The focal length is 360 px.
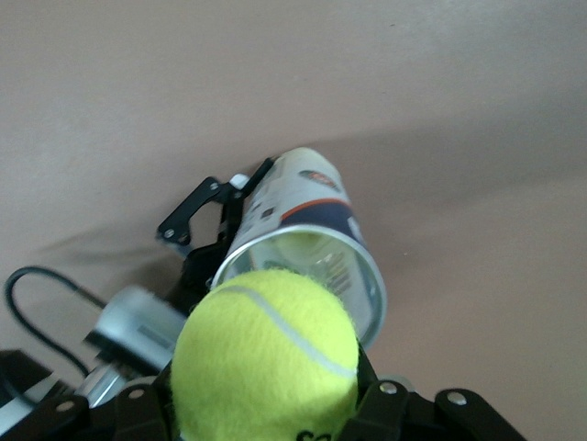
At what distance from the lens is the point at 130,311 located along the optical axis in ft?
0.526

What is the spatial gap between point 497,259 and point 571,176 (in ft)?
0.337

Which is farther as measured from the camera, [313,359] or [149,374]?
[149,374]

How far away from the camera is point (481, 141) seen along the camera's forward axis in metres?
0.325

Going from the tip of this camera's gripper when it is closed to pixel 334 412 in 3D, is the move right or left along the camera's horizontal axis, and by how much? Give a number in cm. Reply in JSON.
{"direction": "right", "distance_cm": 2.3}

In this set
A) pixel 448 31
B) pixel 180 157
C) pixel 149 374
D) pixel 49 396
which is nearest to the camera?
pixel 149 374

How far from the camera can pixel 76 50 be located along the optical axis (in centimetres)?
30.5

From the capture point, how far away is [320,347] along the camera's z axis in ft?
0.369

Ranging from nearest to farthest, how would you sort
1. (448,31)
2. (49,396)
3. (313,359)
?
(313,359) → (49,396) → (448,31)

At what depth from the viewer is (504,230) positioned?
0.355 meters

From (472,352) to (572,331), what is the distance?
111 mm

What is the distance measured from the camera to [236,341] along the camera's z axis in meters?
0.107

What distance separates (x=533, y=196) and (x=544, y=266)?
3.24 inches

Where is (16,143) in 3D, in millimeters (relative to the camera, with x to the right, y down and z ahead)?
(-266, -74, 335)

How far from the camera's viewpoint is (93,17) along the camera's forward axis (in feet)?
0.970

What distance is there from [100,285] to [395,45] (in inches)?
15.07

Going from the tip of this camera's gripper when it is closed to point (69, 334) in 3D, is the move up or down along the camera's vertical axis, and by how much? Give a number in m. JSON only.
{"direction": "down", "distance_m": 0.074}

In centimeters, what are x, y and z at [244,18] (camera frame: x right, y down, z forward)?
(-4.3, -17.0, 29.5)

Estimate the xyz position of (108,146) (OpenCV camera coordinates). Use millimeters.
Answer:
(-177, -71, 334)

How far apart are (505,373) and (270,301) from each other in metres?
0.427

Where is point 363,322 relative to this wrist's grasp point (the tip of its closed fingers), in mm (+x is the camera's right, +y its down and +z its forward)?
(43, -13, 2)

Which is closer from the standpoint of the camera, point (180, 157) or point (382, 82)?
point (382, 82)

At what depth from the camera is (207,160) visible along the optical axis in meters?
0.337

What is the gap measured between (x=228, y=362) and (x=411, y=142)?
0.919ft

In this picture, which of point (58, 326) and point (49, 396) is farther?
point (58, 326)

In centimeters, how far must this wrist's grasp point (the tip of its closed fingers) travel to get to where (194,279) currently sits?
9.9

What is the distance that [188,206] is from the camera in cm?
25.5
